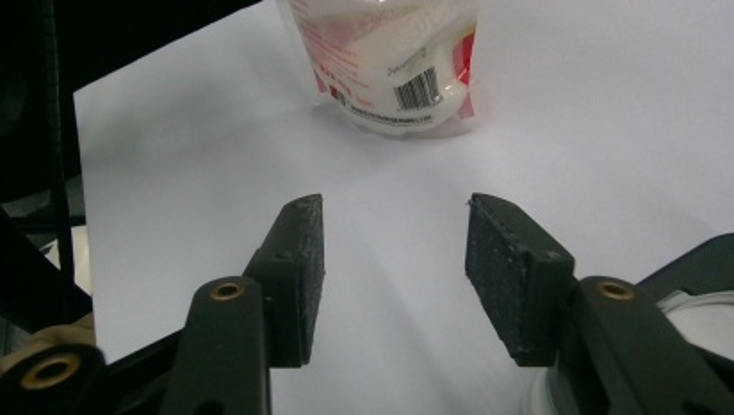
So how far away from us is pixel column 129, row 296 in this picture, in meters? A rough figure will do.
0.23 meters
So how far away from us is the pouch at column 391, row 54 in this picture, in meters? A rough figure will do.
0.19 meters
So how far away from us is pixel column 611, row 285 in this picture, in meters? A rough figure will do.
0.07 meters
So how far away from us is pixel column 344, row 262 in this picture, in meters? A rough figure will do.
0.21 meters
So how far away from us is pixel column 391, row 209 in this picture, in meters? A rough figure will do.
0.22 meters
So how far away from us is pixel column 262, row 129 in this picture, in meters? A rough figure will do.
0.28 meters
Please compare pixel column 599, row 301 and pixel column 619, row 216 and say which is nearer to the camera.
pixel column 599, row 301
